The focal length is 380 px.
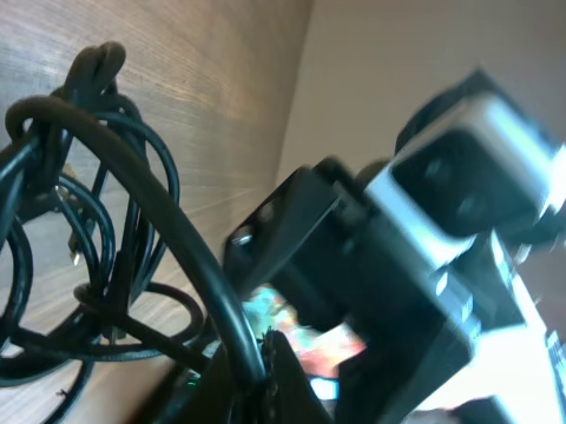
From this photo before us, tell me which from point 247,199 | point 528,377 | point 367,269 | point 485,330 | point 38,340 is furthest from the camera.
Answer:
point 247,199

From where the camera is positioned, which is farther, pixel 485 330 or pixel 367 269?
pixel 485 330

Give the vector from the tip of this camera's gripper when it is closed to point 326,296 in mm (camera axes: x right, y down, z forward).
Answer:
(27, 5, 85)

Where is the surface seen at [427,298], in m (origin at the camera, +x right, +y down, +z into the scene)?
(0.060, 0.036, 0.165)

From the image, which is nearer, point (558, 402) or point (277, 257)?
point (277, 257)

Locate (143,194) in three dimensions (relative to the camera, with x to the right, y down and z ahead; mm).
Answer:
(-26, -3, 69)

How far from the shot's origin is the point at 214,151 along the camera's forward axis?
0.474 metres

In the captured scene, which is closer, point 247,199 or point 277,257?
point 277,257

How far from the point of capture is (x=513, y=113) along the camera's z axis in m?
0.140

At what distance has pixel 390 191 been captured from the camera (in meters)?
0.175

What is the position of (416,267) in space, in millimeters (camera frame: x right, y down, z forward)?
(57, 24, 167)

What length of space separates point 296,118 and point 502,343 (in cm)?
74.0

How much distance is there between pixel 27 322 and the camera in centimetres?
22.3

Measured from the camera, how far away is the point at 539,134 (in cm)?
14.4

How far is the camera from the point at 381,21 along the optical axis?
2.825 ft

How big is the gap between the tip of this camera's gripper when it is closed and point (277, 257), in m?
0.049

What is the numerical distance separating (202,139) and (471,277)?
0.306m

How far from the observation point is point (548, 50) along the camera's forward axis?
81.1 centimetres

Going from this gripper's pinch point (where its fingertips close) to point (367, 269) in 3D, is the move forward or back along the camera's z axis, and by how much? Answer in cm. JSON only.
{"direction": "forward", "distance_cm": 7.5}

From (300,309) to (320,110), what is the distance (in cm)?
78.2

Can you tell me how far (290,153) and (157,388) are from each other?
2.037ft

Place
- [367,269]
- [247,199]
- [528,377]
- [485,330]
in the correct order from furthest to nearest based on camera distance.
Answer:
1. [247,199]
2. [528,377]
3. [485,330]
4. [367,269]

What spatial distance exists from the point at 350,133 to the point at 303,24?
0.862 ft

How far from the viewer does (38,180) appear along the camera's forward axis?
0.109 metres

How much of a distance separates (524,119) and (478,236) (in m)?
0.045

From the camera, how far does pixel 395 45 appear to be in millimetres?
863

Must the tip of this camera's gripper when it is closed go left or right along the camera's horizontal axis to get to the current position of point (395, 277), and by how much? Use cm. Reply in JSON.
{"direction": "right", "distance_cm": 5.5}
